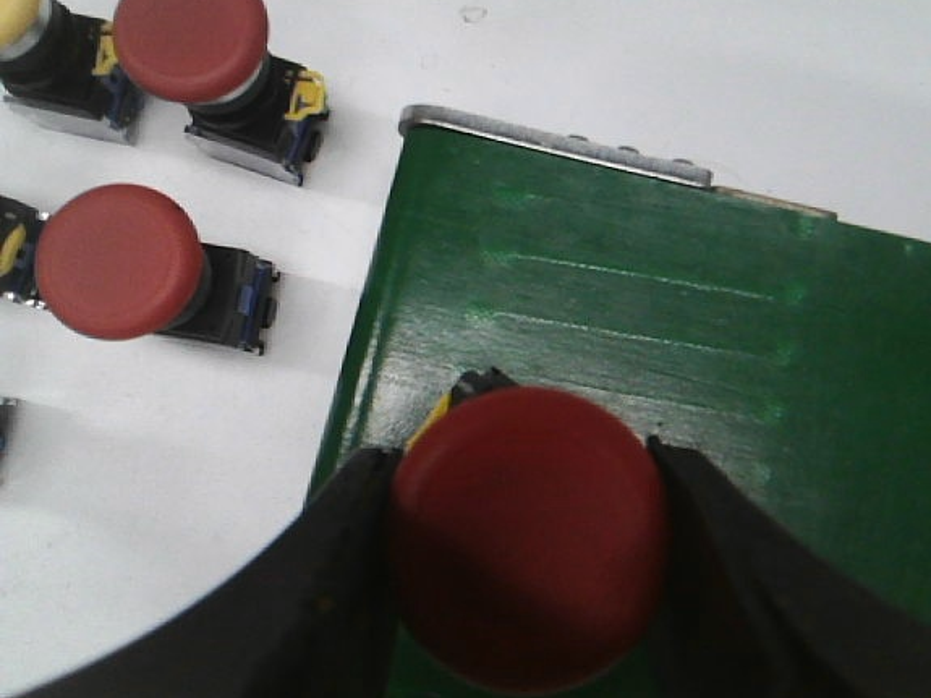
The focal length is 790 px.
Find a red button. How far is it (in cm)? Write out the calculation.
Pixel: (120, 258)
Endpoints: (39, 288), (196, 236)
Span in the image = √((196 - 39)² + (288 - 236)²) = 165 px
Actual span ≈ 3.7 cm
Depth = focal length × actual span / span in the image = 790 × 3.7 / 165 = 17.7 cm
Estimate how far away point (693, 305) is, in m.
0.20
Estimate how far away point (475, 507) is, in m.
0.11
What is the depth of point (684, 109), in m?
0.28
